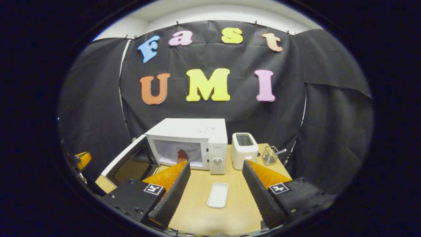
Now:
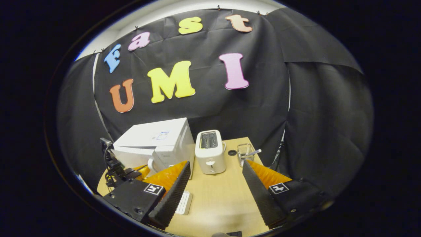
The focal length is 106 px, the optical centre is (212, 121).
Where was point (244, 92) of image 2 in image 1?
[270, 105]
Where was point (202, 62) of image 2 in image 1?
[239, 73]
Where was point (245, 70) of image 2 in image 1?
[274, 86]
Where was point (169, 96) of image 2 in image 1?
[205, 98]
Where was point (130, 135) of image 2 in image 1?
[168, 126]
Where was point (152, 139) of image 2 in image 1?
[199, 132]
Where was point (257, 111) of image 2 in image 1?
[277, 122]
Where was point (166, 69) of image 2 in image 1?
[206, 72]
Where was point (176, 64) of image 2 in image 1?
[217, 69]
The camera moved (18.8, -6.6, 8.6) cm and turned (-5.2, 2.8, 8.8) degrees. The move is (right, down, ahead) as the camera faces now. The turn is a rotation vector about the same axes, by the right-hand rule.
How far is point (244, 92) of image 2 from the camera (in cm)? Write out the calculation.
Match in image 1: (270, 105)
Lens distortion: too large to triangulate
Depth by eye ≈ 73.4 cm
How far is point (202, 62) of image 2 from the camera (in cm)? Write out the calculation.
Match in image 1: (239, 73)
Lens distortion: too large to triangulate
Depth by eye ≈ 66.1 cm
